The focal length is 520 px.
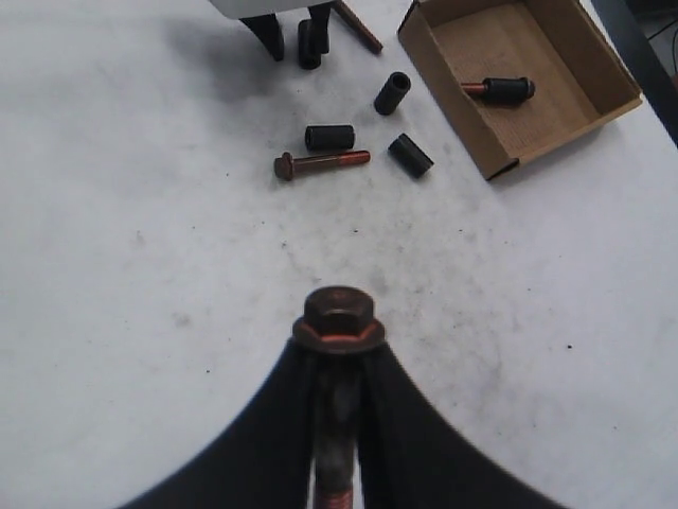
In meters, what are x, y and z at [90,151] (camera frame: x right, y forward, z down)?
(-0.162, 0.340, -0.053)

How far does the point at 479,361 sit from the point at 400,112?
0.200m

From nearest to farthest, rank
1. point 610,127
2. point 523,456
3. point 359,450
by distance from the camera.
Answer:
point 359,450
point 523,456
point 610,127

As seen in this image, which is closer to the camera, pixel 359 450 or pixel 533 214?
pixel 359 450

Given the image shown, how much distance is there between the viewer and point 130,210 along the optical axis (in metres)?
0.335

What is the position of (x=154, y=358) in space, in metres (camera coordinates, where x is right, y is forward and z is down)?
(-0.111, 0.312, 0.076)

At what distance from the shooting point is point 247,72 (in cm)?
39.0

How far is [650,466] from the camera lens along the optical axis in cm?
38.1

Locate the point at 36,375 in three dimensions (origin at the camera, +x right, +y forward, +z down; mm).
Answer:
(-170, 293, 80)

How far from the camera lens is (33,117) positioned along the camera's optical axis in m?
0.336

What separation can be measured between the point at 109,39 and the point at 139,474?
0.285m

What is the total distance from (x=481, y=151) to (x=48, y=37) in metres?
0.321

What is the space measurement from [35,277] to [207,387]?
0.120 metres

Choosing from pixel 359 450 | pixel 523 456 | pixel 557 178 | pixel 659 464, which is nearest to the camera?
pixel 359 450

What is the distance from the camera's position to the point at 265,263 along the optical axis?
34.9 centimetres

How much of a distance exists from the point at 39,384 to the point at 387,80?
301 mm

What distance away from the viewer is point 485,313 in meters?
0.383

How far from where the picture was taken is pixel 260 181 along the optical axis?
0.366 metres

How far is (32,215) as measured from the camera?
318 mm

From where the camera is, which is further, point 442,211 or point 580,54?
point 580,54

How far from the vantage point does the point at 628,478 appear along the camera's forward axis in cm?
37.3

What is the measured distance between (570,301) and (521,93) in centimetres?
17.5

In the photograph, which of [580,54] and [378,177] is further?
[580,54]
